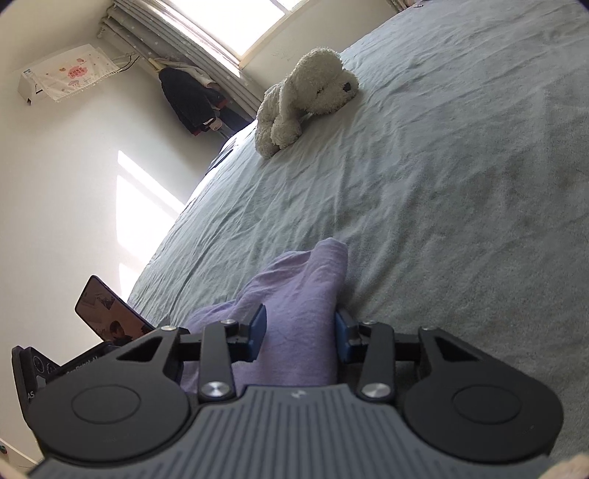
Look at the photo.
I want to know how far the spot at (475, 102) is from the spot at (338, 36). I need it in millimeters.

About 2321 millimeters.

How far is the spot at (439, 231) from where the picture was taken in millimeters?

About 134 millimeters.

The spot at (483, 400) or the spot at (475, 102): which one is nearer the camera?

The spot at (483, 400).

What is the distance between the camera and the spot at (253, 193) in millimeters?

About 445 millimeters.

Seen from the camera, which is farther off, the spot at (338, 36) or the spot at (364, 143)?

The spot at (338, 36).

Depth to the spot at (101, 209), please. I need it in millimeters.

About 1477 millimeters.

